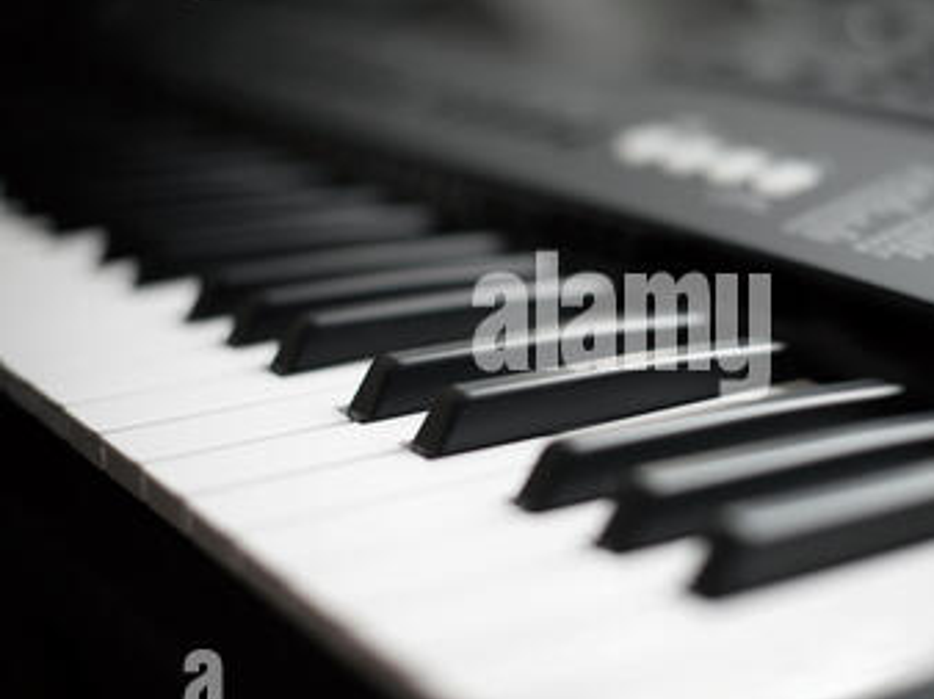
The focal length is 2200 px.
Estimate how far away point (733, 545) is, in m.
0.39
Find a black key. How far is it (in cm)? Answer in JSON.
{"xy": [885, 512], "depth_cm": 41.2}
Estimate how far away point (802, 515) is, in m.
0.40
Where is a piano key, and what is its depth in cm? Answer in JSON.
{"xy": [393, 473], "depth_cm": 45.5}
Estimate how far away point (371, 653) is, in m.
0.38
